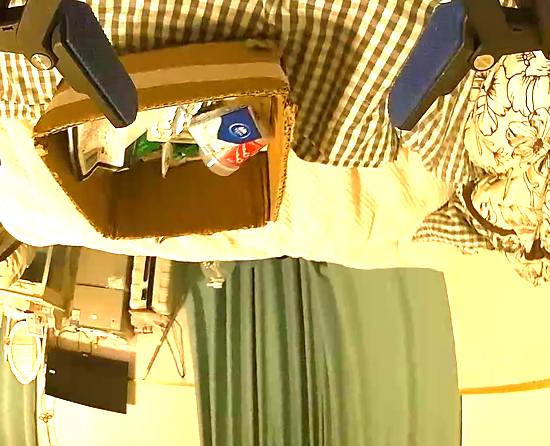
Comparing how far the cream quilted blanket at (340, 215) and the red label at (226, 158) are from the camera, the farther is the cream quilted blanket.
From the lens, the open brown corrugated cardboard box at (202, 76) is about 23.6 cm away.
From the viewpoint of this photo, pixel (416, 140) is 37.6 cm away.
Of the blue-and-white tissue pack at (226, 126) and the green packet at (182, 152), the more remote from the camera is the green packet.
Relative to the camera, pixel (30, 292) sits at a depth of 147.6 cm.
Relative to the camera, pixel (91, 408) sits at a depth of 160.3 cm.
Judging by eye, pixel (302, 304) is 213.7 cm from the camera.
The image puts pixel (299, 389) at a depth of 188.5 cm.
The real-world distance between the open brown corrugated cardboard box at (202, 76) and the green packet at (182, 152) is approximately 15.2 cm.
